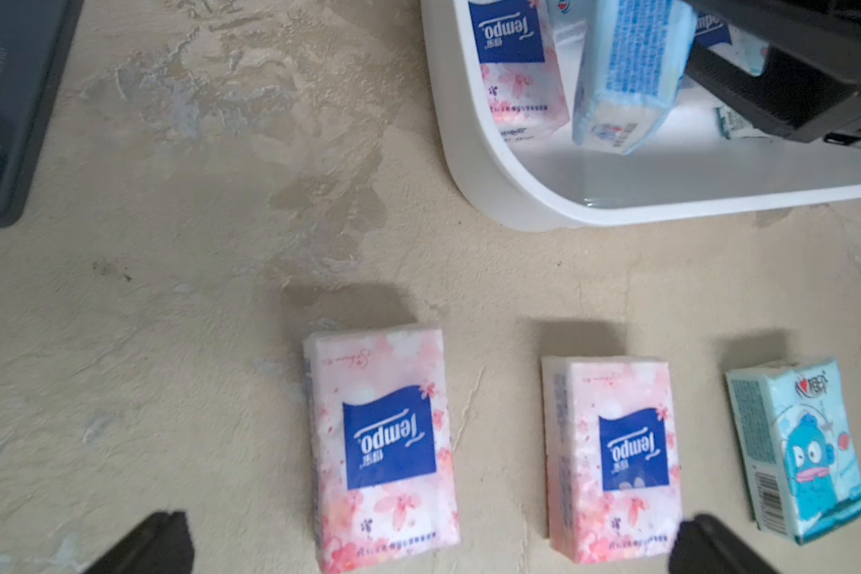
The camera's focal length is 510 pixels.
Out of the light blue tissue packet at (628, 43) and the teal packet at (795, 451), the one positioned closer to the gripper's fingertips is the light blue tissue packet.
Moving the teal packet at (795, 451) over to the pink Tempo packet at (512, 43) requires a horizontal shift in the frame to the left.
The way the teal packet at (795, 451) must go, vertically in the frame, to land at the pink Tempo packet at (512, 43) is up.
